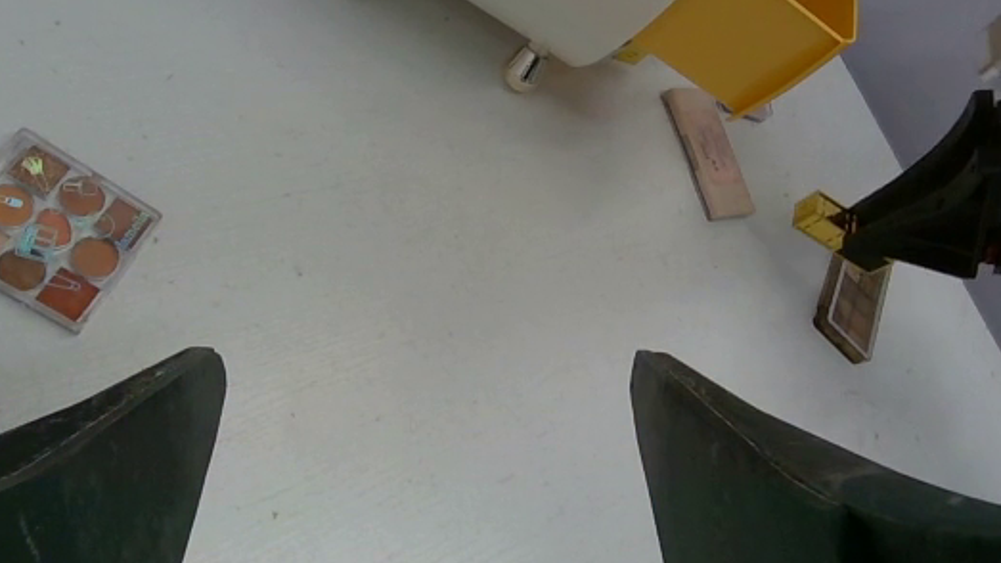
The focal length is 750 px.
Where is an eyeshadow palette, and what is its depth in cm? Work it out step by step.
Pixel: (46, 228)
Opposite edges: (1, 289), (82, 163)
Apparent size = √((82 − 1)² + (289 − 163)²) = 150 px
Physical size ≈ 6.7 cm
Distance from the camera = focal length × physical size / apparent size = 750 × 6.7 / 150 = 33.5 cm
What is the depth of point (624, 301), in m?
0.479
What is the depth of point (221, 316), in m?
0.353
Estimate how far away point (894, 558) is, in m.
0.061
